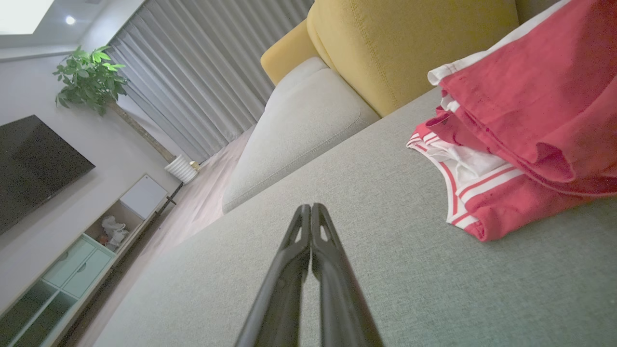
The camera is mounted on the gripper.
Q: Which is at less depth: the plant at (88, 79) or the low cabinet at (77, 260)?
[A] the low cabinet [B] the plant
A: [A]
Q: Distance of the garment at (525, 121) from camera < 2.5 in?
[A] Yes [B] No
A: [B]
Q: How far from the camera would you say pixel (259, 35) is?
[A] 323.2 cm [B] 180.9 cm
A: [A]
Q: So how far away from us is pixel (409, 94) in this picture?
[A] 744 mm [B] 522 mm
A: [B]
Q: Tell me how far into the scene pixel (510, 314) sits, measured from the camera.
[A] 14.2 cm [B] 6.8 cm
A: [A]
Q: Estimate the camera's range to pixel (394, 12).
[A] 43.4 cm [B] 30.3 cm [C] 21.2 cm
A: [A]
